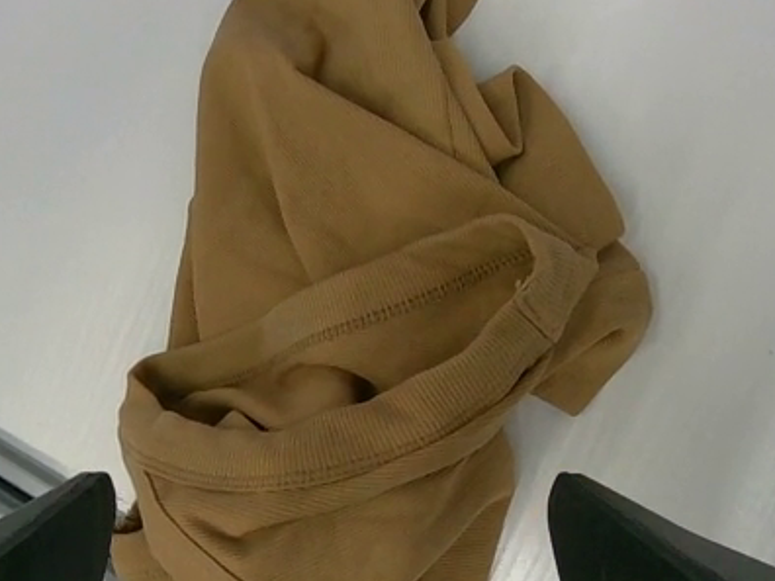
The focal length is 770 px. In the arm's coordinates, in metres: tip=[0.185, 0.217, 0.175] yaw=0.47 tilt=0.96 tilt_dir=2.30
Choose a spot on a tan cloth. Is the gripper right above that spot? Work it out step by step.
Tan cloth: at (406, 263)
Where the gripper would land: (445, 466)
Gap right in the picture ~ -0.017 m
Gap up in the picture ~ 0.071 m
Picture right, in the arm's axes = (cos(yaw), sin(yaw)) = (cos(0.47), sin(0.47)) = (0.892, 0.453)
Picture up, in the arm's axes = (-sin(yaw), cos(yaw)) = (-0.453, 0.892)
Move = gap right * picture right + gap up * picture up = -0.017 * (0.892, 0.453) + 0.071 * (-0.453, 0.892) = (-0.047, 0.056) m
Goal = tip + move = (0.185, 0.217) + (-0.047, 0.056) = (0.138, 0.273) m
Length of the move = sqrt((-0.047)**2 + 0.056**2) = 0.073 m
Lined up (within 0.02 m)? 0.073 >= 0.02, so no
